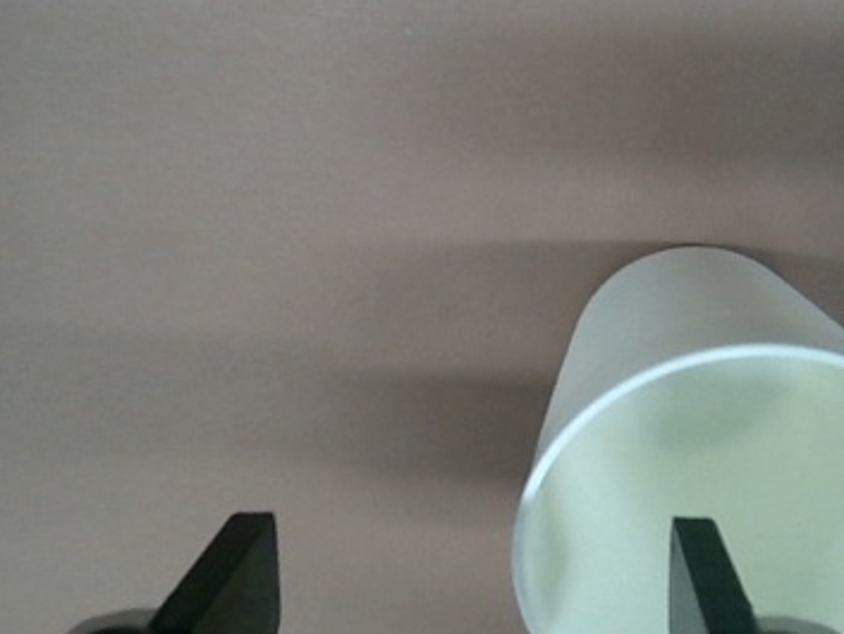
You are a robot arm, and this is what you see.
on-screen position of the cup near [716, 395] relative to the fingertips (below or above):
above
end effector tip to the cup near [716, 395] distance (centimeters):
8.6
